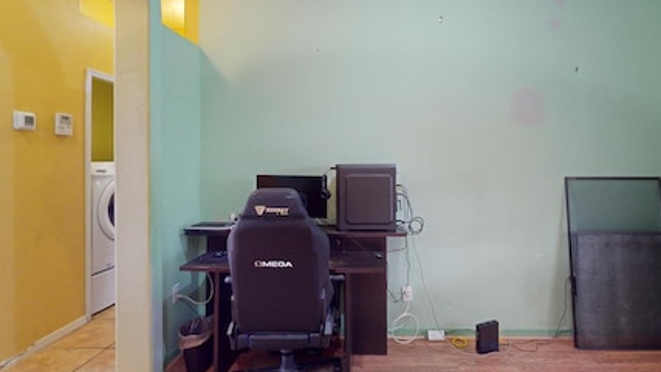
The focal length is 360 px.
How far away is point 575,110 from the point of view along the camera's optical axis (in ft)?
8.33

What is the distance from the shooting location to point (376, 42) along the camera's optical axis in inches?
106

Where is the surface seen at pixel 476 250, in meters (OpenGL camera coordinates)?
(1.16, -0.49, -2.72)

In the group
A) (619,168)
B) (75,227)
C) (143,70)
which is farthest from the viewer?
(75,227)

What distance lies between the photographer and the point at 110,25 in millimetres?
3702

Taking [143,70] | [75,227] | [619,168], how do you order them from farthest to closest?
1. [75,227]
2. [619,168]
3. [143,70]

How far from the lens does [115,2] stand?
2.14 metres

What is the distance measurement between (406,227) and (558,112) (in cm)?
148

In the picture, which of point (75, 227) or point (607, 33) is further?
point (75, 227)

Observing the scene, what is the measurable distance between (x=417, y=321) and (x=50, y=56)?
11.0 feet

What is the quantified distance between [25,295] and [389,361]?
2529mm

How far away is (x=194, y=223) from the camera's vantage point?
2822 millimetres

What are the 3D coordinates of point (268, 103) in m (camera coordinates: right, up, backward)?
(-0.46, 0.66, -2.83)

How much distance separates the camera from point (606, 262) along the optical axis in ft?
8.07

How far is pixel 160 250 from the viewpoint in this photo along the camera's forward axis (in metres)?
2.34

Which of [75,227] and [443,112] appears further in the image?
[75,227]

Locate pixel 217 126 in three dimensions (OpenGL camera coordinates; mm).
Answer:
(-853, 481, -2896)

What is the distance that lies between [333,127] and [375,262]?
109cm

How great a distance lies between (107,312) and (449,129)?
338 centimetres

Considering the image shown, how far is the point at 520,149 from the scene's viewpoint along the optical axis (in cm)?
262

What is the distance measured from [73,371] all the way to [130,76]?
1937 mm

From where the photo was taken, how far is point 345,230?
8.16 feet
